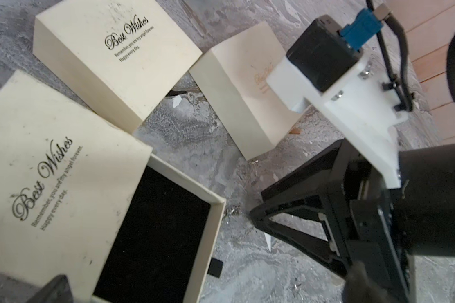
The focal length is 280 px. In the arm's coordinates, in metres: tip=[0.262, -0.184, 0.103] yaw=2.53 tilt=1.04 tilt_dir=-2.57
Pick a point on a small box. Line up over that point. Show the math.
Small box: pixel (46, 196)
Where the gripper would land: (138, 278)
Error right in the image ≈ -0.053 m
Error up in the image ≈ 0.031 m
Image right, in the arm's axes = (cos(yaw), sin(yaw)) = (cos(2.53), sin(2.53)) = (-0.819, 0.574)
Image up, in the arm's axes = (-sin(yaw), cos(yaw)) = (-0.574, -0.819)
Move = error right * image right + error up * image up = -0.053 * (-0.819, 0.574) + 0.031 * (-0.574, -0.819) = (0.026, -0.056) m
Goal = tip + move = (0.262, -0.184) + (0.026, -0.056) = (0.288, -0.240) m
Length of the move = sqrt(0.026^2 + (-0.056)^2) = 0.062 m
Lined up before moving (within 0.02 m)? 0.062 >= 0.02, so no
